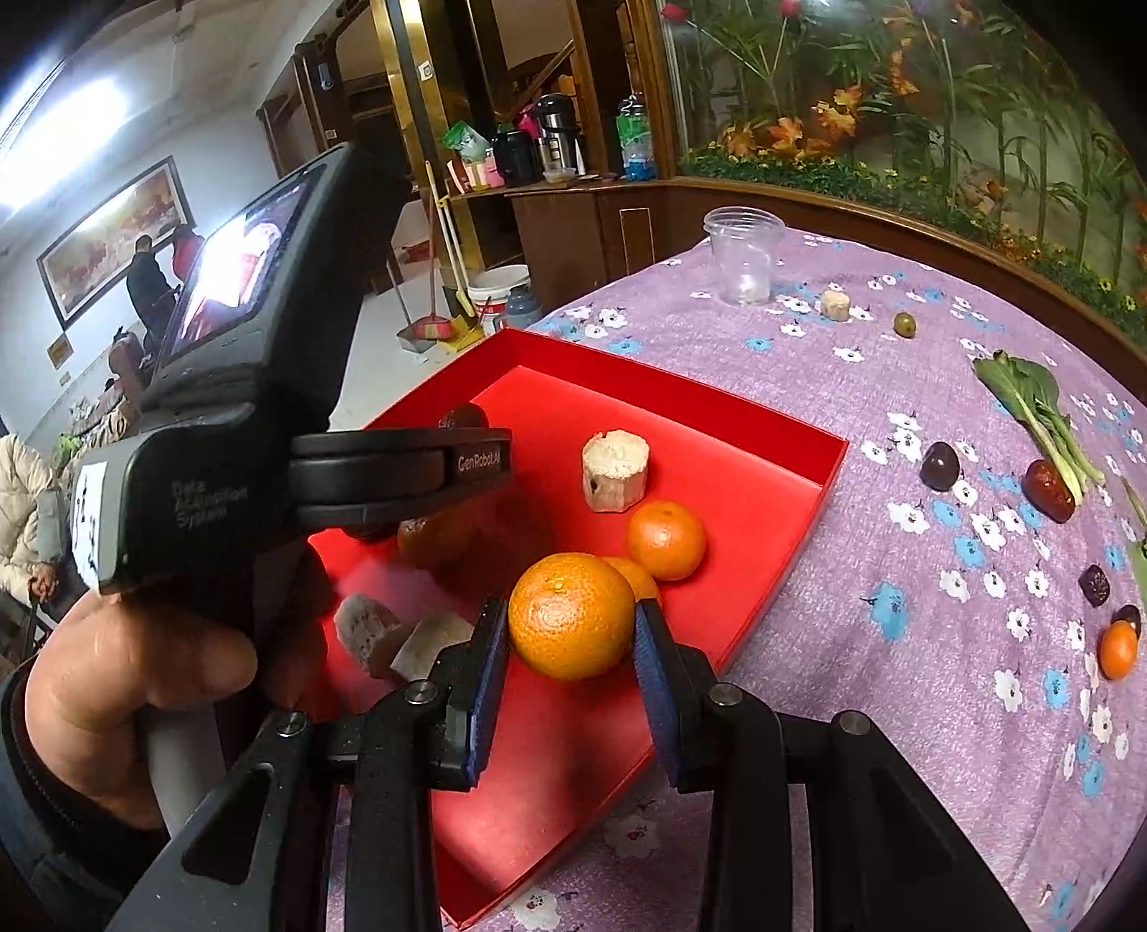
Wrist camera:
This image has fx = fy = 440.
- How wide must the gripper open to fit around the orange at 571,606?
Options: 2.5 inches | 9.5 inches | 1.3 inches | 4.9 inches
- 1.3 inches
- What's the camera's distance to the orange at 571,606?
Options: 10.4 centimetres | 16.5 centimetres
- 10.4 centimetres
